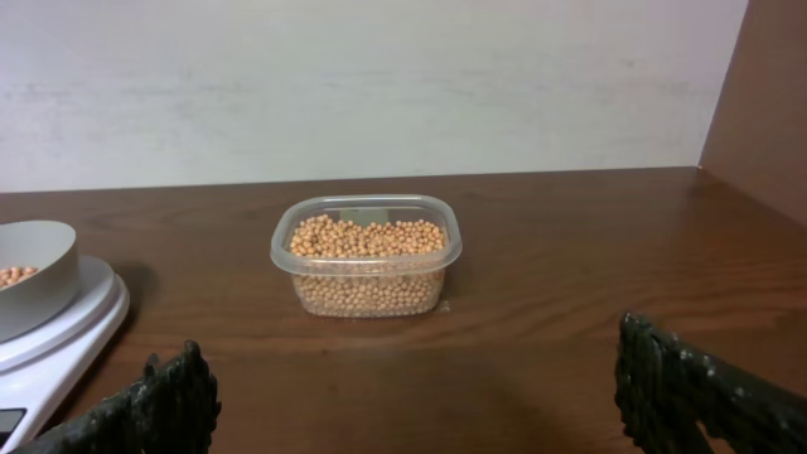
Along where the gripper points, the separation between its tips and the bowl @ 38,241 is 24.7 centimeters.
From the fingertips, the distance to the scale @ 48,355 comes to 34.3 centimeters.
Measured against the claw, the bowl @ 38,241 lies left.
